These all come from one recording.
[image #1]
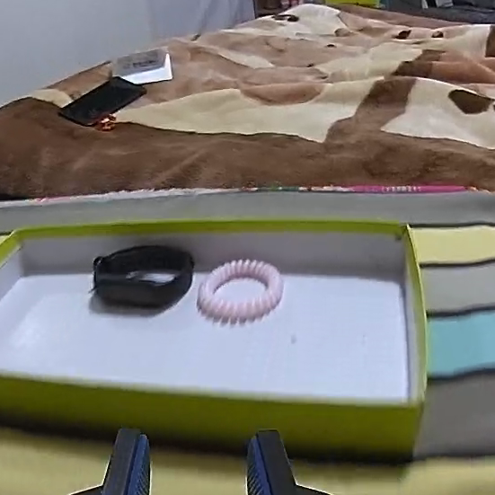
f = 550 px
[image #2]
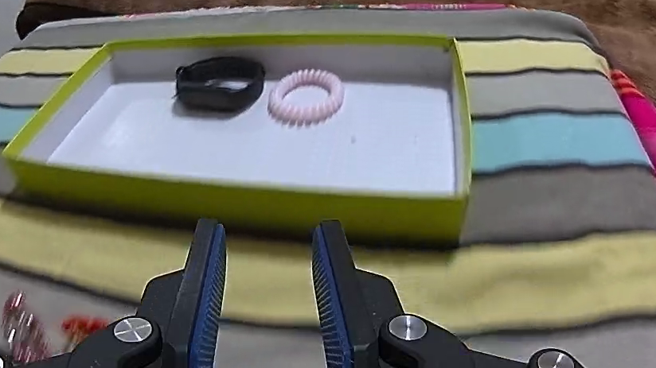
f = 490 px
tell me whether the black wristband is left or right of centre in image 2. left
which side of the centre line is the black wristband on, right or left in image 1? left
